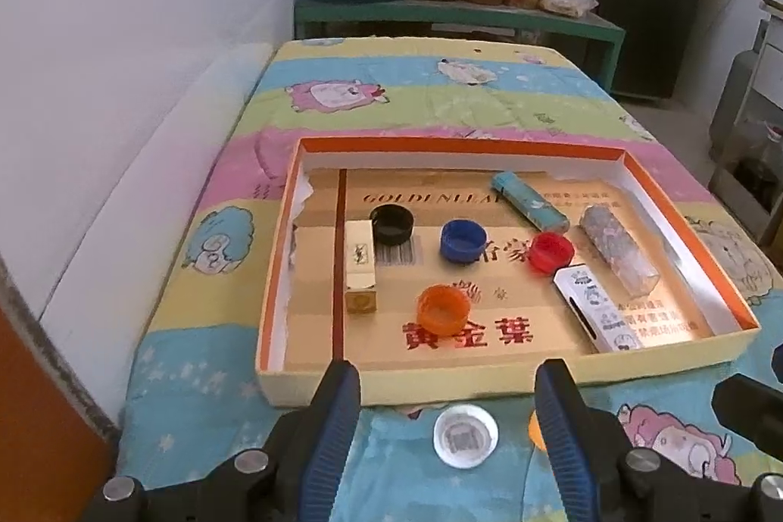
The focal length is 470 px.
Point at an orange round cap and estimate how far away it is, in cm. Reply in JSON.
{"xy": [443, 307], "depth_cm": 27.1}
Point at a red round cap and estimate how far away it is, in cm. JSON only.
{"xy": [550, 253], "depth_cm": 32.0}
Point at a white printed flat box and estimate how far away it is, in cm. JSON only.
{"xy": [597, 311], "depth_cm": 27.4}
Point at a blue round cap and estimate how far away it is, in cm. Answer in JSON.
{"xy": [463, 241], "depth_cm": 31.3}
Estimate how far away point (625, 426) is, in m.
0.226
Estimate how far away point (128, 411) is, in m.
0.195
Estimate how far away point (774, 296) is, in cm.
32.5
